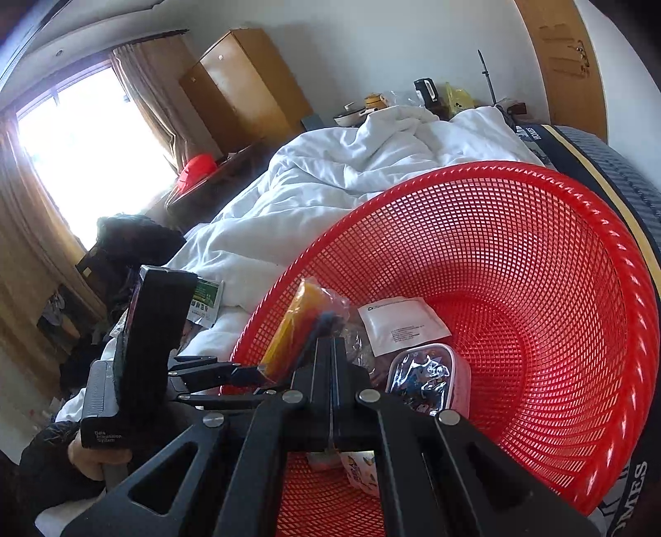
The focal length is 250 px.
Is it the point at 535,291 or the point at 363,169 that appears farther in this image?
the point at 363,169

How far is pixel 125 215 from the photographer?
1.124 m

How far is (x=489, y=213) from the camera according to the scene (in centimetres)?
20.1

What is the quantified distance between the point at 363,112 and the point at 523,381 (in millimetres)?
2044

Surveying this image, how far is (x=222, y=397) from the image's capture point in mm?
137

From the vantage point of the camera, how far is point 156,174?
1.793m

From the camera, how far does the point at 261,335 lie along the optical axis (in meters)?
0.268

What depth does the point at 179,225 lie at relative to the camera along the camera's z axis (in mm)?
1830

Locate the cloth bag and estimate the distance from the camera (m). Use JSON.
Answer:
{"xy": [293, 326], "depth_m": 0.199}

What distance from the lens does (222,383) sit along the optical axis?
0.187m

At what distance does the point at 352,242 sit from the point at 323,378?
0.748 feet

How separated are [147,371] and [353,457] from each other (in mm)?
145

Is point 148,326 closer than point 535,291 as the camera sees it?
Yes

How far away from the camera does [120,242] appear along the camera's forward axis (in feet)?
3.556

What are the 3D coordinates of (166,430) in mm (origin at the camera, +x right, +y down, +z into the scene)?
(-85, 79, 94)

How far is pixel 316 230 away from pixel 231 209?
1.913 feet

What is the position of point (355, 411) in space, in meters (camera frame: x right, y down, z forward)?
(0.008, 0.043, 0.074)

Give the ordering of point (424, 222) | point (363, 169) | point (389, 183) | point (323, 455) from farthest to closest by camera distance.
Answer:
point (363, 169) > point (389, 183) > point (424, 222) > point (323, 455)
